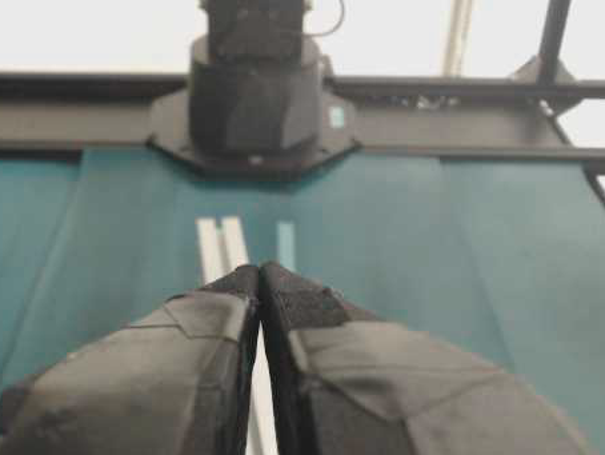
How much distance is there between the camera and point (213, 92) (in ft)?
2.498

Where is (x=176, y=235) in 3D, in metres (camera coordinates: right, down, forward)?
(-0.102, 0.006, 0.685)

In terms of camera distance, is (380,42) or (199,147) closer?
(199,147)

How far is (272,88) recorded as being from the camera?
2.478 ft

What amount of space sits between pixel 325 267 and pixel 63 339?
0.675 ft

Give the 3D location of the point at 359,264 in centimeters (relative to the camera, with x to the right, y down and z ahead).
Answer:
(4.4, 2.9, 66.4)

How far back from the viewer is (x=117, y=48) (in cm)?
139.3

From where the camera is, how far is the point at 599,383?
56.9 centimetres

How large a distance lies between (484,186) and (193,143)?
0.274 metres

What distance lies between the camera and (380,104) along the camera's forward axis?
93.6 cm

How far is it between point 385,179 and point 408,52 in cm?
67.3

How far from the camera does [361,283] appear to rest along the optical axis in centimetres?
64.2

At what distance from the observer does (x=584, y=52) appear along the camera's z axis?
4.092 feet

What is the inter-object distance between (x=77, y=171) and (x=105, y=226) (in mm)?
120

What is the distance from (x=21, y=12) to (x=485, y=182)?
2.948 ft

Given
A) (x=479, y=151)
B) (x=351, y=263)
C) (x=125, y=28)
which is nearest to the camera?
(x=351, y=263)

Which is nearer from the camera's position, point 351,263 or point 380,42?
point 351,263

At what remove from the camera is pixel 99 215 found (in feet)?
2.323

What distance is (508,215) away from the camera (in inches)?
29.63

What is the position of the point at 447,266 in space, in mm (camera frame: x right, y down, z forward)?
(113, 30, 669)

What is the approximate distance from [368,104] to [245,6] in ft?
0.762

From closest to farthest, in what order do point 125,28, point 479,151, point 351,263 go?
point 351,263 → point 479,151 → point 125,28
